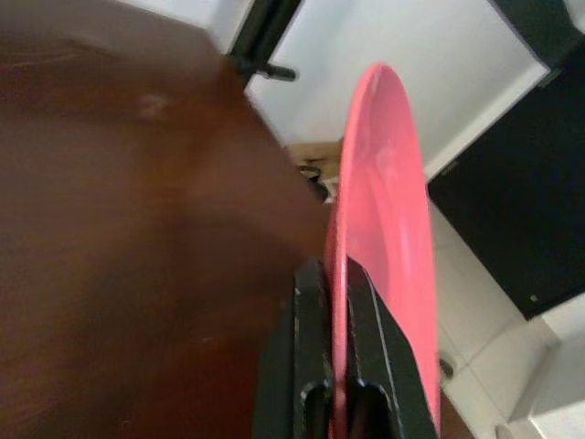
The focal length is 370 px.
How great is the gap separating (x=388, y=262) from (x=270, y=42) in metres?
0.68

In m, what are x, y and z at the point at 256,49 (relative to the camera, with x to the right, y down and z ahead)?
(-0.080, -0.349, 0.767)

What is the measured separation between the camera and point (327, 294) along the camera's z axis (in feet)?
0.27

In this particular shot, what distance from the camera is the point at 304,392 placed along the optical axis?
0.203 feet

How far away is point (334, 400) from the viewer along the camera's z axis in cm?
6.6

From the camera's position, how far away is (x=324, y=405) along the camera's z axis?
0.208 ft

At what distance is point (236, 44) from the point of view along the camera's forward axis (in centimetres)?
77.5

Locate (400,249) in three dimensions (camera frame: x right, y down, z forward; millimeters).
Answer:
(63, 18, 223)

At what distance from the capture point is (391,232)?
0.720 ft

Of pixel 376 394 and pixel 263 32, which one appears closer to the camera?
pixel 376 394

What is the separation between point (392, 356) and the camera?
2.71 inches

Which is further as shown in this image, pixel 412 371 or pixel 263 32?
pixel 263 32

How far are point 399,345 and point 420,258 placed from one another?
0.16 m

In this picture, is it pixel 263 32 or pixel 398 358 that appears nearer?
pixel 398 358

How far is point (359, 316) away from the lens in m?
0.07

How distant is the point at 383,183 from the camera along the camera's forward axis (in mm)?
210

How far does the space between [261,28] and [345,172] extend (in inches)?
30.27

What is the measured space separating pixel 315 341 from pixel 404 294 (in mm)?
162

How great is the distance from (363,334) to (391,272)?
0.501 feet

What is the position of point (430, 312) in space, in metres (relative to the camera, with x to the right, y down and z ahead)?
(0.080, 0.055, 0.219)
